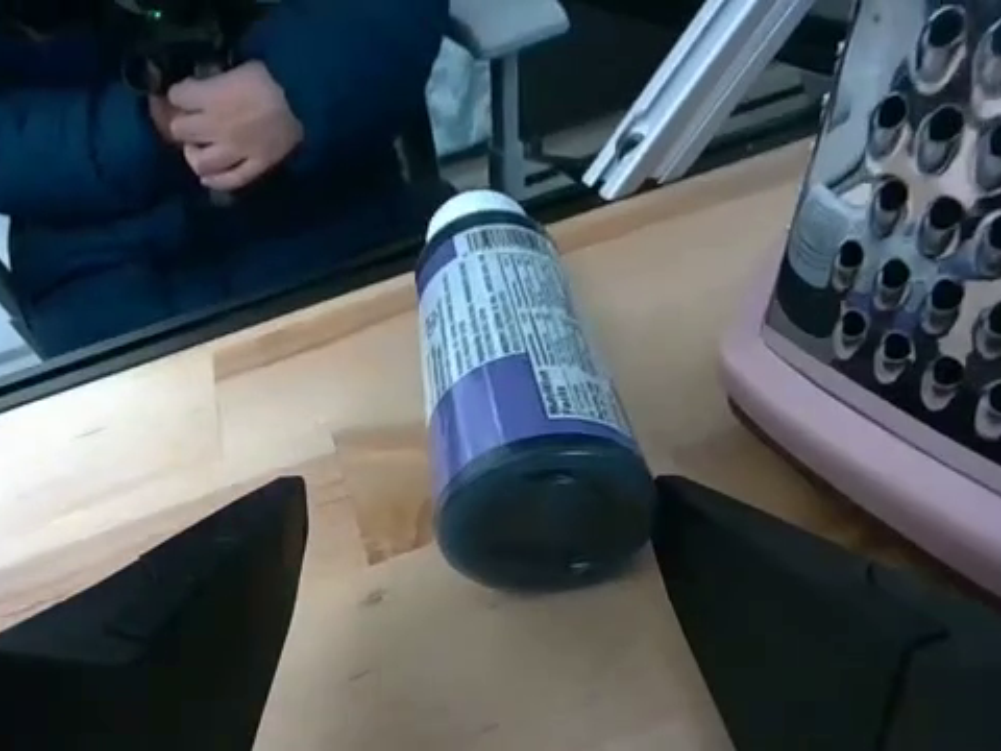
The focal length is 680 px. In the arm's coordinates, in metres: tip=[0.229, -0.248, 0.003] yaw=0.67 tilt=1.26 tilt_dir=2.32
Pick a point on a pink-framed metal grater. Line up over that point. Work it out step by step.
Pink-framed metal grater: pixel (926, 272)
Going straight down, the gripper lands at: (483, 499)
Gap right in the image ≈ 0.062 m
Gap up in the image ≈ 0.001 m
Image right, in the arm's axes = (cos(yaw), sin(yaw)) = (cos(0.67), sin(0.67)) = (0.784, 0.621)
Image up, in the arm's axes = (-sin(yaw), cos(yaw)) = (-0.621, 0.784)
Move = gap right × image right + gap up × image up = 0.062 × (0.784, 0.621) + 0.001 × (-0.621, 0.784) = (0.048, 0.039) m
New position = tip + move = (0.229, -0.248) + (0.048, 0.039) = (0.277, -0.209) m
Length of the move = √(0.048² + 0.039²) = 0.062 m
Lined up before moving (within 0.02 m)? 0.062 ≥ 0.02, so no
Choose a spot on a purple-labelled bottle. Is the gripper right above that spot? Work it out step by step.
Purple-labelled bottle: pixel (524, 397)
Going straight down, the gripper lands at: (483, 499)
Gap right in the image ≈ 0.010 m
Gap up in the image ≈ 0.003 m
Image right, in the arm's axes = (cos(yaw), sin(yaw)) = (cos(0.67), sin(0.67)) = (0.784, 0.621)
Image up, in the arm's axes = (-sin(yaw), cos(yaw)) = (-0.621, 0.784)
Move = gap right × image right + gap up × image up = 0.010 × (0.784, 0.621) + 0.003 × (-0.621, 0.784) = (0.006, 0.009) m
New position = tip + move = (0.229, -0.248) + (0.006, 0.009) = (0.235, -0.239) m
Length of the move = √(0.006² + 0.009²) = 0.011 m
Lined up (within 0.02 m)? 0.011 < 0.02, so yes
